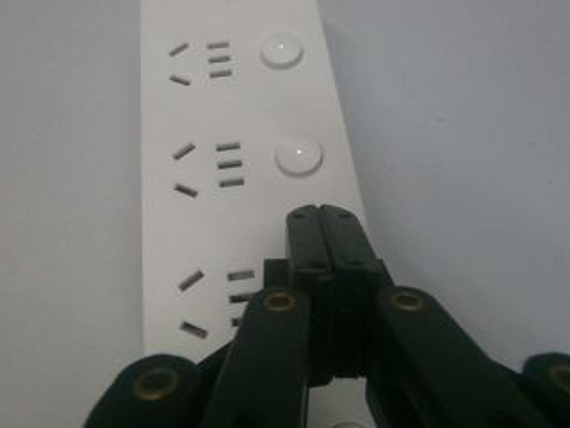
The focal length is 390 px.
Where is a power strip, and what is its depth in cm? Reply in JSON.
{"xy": [248, 156], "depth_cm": 12.1}
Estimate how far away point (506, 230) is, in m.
0.143
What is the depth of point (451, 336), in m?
0.061
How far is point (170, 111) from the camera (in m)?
0.128
